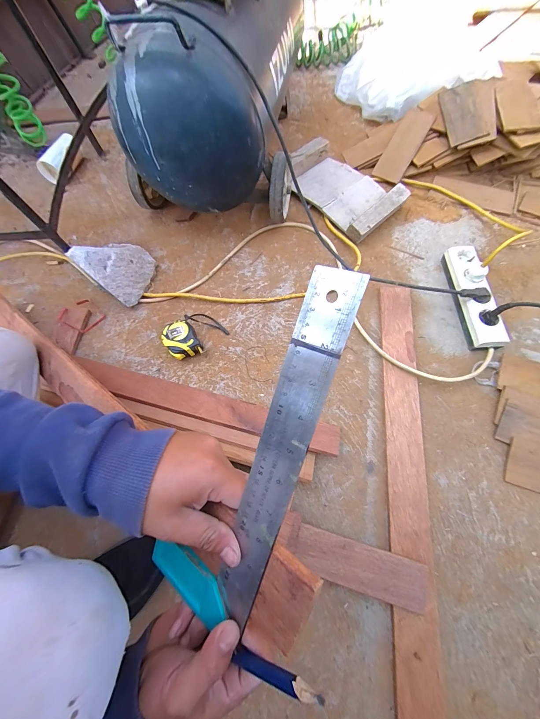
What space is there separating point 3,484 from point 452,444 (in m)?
0.63

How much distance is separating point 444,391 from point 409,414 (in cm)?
9.9

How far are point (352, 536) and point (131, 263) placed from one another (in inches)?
28.27

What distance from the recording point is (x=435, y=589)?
1.412 feet

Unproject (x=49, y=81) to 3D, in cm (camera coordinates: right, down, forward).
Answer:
(-79.5, -100.5, 100.6)

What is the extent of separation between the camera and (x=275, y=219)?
717 mm

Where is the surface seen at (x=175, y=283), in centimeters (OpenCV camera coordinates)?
(-23.1, -18.5, 68.0)

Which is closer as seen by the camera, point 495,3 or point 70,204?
point 70,204

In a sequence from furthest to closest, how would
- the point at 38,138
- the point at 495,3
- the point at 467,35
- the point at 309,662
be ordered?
the point at 495,3
the point at 467,35
the point at 38,138
the point at 309,662

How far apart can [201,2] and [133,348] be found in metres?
0.61

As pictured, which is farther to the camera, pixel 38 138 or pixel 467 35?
pixel 467 35

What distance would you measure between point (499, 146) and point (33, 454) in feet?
3.50

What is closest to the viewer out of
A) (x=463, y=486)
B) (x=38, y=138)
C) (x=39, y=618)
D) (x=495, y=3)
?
(x=39, y=618)

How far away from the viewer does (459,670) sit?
1.325 feet

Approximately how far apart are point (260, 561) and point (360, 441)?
0.37 metres

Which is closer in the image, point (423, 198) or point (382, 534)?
point (382, 534)

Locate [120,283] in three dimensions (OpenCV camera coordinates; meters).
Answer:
(-0.335, -0.170, 0.625)

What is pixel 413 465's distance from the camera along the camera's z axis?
0.50 m

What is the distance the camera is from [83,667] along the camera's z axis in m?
0.16

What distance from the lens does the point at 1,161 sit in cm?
88.3

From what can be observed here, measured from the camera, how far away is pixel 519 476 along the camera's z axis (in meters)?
0.49

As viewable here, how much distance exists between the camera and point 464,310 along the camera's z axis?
0.59m

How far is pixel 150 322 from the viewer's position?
25.50 inches
